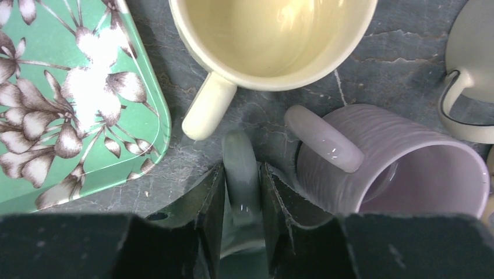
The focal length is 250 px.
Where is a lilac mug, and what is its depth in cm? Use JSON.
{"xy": [380, 165], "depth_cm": 13.8}
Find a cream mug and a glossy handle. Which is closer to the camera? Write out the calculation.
Cream mug: at (268, 46), depth: about 18.8 cm
Glossy handle: at (316, 133), depth: about 14.2 cm
Comparison: 14.2 < 18.8
Closer to the camera: glossy handle
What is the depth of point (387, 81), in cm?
21.2
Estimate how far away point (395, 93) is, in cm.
21.7
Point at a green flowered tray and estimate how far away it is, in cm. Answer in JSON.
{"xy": [84, 114], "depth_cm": 18.4}
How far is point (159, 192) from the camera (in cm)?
21.6
